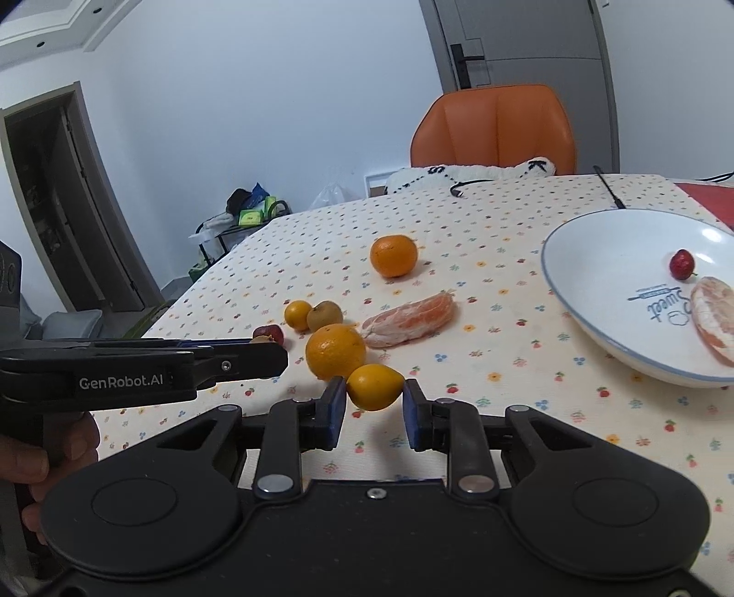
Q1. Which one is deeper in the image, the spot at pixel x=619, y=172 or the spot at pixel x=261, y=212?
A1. the spot at pixel x=261, y=212

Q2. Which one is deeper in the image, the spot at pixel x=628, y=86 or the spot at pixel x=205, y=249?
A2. the spot at pixel x=205, y=249

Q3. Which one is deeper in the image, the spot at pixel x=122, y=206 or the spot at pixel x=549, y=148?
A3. the spot at pixel x=122, y=206

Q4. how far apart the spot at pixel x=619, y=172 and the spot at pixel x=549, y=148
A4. 1.10 meters

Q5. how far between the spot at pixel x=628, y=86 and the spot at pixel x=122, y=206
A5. 3.39 meters

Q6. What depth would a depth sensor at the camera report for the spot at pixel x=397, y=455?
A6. 0.16 meters

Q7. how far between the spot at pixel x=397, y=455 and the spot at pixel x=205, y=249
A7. 2.22 meters

